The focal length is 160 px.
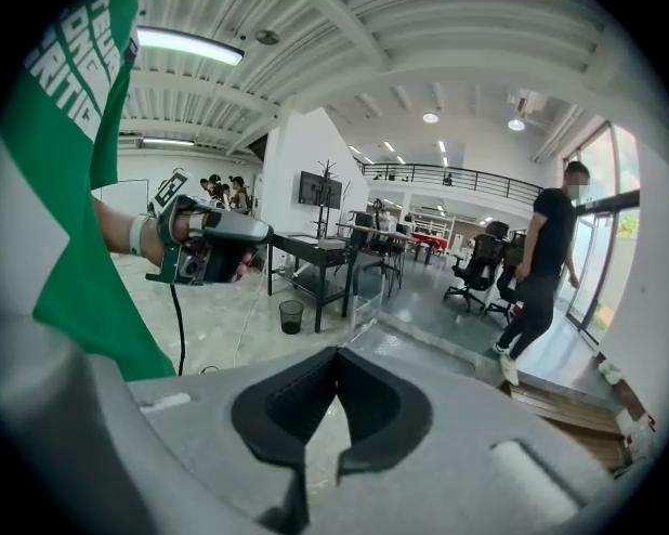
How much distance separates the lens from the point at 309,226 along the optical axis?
12.318 ft

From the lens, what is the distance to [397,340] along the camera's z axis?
4.464 ft

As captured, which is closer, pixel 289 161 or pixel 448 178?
pixel 289 161

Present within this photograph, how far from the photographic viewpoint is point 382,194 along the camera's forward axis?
22.580 ft

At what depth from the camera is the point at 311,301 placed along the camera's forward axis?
7.077 ft

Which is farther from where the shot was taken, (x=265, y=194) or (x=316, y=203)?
(x=316, y=203)

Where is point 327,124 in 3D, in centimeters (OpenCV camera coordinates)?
(-18.7, -346.0, 318.6)

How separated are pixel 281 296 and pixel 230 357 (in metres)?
1.13

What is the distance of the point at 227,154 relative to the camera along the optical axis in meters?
3.57

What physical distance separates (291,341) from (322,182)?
130.99 inches

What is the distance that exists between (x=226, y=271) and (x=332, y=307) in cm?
192.5

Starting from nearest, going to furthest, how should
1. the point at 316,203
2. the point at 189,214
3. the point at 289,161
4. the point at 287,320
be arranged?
the point at 189,214 → the point at 287,320 → the point at 289,161 → the point at 316,203

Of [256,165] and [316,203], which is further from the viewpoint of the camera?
[256,165]

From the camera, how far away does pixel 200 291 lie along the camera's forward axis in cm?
186.9

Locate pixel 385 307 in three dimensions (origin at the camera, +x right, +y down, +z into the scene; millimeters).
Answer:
(558, 431, 1701)

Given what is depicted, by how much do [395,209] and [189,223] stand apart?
7.70m

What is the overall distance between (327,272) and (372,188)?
20.394 feet

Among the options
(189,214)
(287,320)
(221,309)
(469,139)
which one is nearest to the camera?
(189,214)

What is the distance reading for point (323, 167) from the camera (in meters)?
3.52

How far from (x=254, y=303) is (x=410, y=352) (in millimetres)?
1793

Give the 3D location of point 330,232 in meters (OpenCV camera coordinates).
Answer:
(-0.101, -0.922, 4.208)

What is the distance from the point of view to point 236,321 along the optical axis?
153.2cm

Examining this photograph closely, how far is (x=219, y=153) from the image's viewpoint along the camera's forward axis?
12.232 feet
